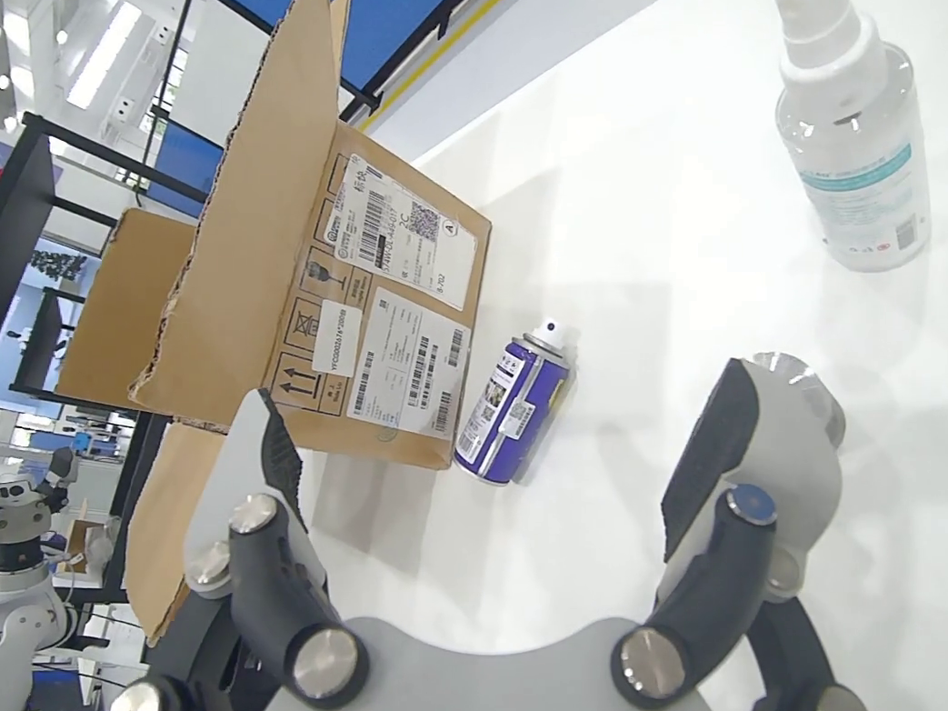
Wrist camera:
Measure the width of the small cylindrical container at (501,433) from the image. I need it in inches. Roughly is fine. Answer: ~2 inches
